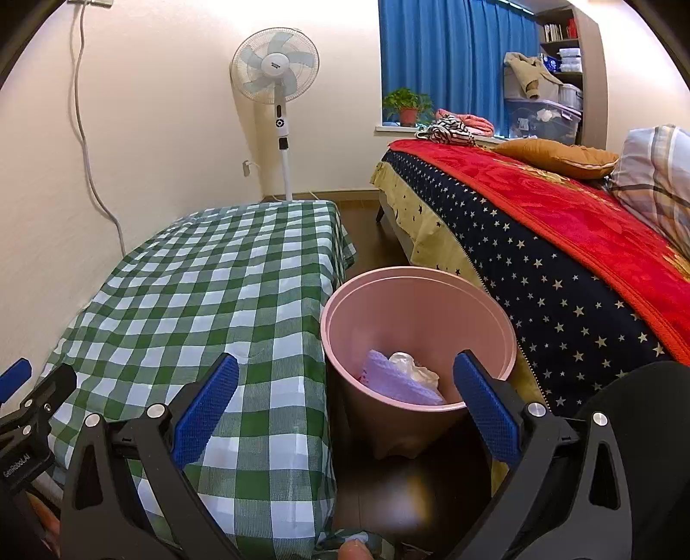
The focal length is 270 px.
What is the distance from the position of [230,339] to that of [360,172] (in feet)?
5.04

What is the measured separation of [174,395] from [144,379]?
57 mm

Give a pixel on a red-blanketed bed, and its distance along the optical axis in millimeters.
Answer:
[561,224], 238 millimeters

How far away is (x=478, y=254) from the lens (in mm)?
370

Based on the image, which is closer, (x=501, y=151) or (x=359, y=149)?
(x=501, y=151)

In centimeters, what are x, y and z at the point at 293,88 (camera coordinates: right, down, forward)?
(-25.8, -98.4, 106.0)

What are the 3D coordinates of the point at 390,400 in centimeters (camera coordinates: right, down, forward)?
(4.2, 10.7, 22.2)

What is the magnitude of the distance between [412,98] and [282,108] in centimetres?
93.6

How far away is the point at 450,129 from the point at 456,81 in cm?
152.2

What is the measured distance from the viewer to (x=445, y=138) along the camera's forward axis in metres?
0.85

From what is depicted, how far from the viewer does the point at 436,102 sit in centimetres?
176.6

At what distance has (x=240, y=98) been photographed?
1.09 meters

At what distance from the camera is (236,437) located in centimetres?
18.3

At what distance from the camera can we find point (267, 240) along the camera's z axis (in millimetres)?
484

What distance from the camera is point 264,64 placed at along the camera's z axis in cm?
87.5

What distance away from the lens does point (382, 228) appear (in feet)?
4.48

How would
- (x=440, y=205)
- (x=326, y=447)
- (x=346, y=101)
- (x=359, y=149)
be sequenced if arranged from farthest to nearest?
1. (x=359, y=149)
2. (x=346, y=101)
3. (x=440, y=205)
4. (x=326, y=447)

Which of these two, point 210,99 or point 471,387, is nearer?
point 471,387
